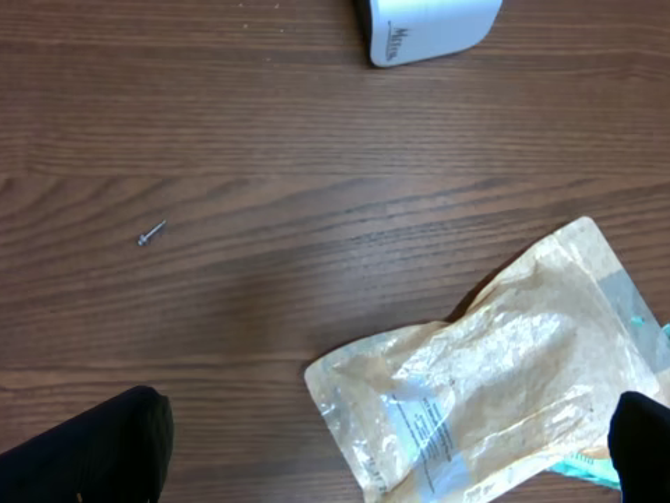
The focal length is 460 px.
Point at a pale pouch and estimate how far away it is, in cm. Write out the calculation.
Pixel: (461, 403)
Endpoints: (348, 462), (617, 318)
Size in the image = √((617 - 348)² + (462 - 318)²) = 305 px
Real size ≈ 19.8 cm
Depth = focal length × real size / size in the image = 460 × 19.8 / 305 = 29.9 cm
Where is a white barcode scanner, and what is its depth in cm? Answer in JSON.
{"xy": [420, 30], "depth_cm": 29.3}
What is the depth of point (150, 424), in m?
0.09
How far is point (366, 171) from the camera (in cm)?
32.2
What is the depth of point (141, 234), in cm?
29.7
